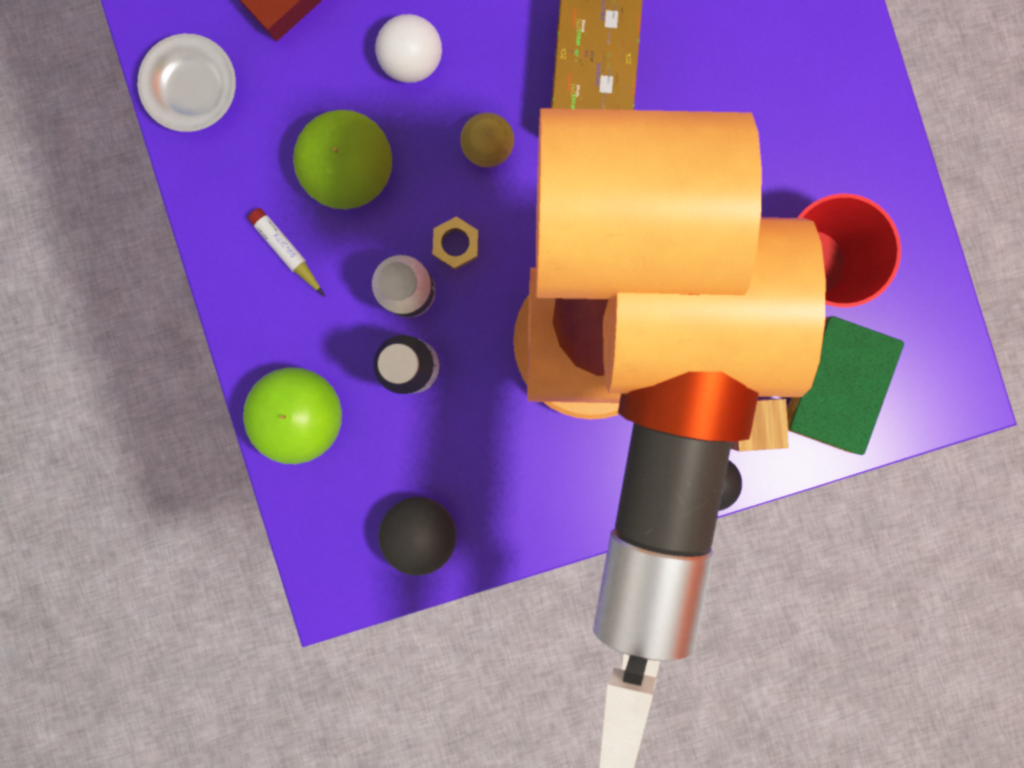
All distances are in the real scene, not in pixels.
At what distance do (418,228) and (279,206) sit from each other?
124mm

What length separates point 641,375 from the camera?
2.220 feet

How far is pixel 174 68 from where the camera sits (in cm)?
107.8

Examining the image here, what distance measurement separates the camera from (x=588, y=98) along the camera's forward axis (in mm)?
1011

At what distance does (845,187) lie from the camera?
3.551ft

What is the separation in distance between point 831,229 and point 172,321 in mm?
1277

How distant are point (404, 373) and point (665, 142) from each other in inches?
14.41

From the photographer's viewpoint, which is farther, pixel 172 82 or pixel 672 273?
pixel 172 82

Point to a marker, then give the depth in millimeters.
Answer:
(283, 247), 1067 millimeters

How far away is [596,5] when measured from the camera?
1.011m

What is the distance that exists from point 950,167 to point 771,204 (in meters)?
1.083

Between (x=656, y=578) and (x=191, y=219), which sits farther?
(x=191, y=219)

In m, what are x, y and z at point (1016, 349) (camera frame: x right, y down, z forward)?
(0.832, -0.057, 2.026)

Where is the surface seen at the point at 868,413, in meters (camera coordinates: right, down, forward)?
(0.303, 0.025, 1.045)

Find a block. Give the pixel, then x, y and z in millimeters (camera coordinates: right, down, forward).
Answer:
(767, 428), at (216, 38, 1041)

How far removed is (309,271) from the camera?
1.072m

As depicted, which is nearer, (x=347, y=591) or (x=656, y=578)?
(x=656, y=578)

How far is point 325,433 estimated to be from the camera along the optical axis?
102.2cm

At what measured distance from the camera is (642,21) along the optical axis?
3.551 ft
